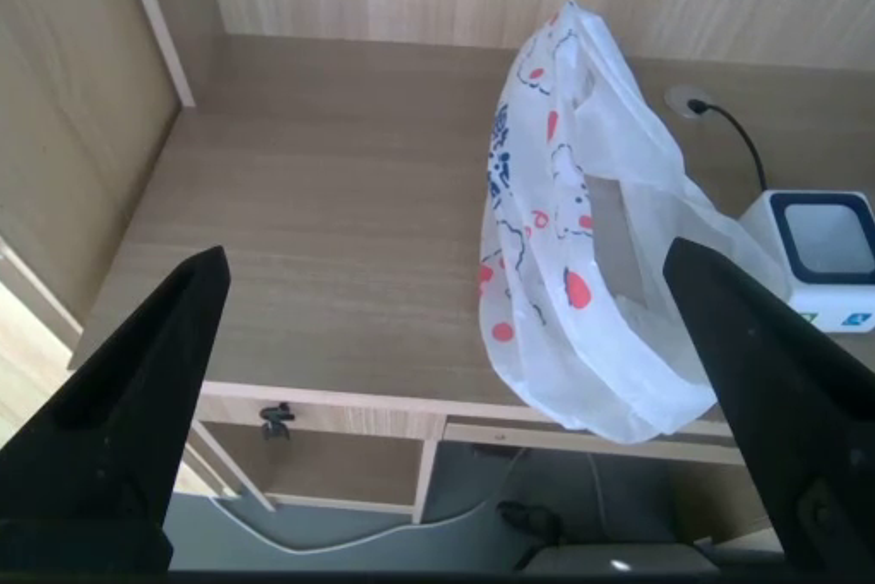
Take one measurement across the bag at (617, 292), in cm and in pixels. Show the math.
True span ≈ 27.6 cm
Edges: (495, 119), (703, 412)
Span in pixels = √((703 − 495)² + (412 − 119)²) = 359 px
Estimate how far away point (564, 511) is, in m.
1.04
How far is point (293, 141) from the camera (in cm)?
59.1
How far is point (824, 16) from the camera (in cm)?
60.8
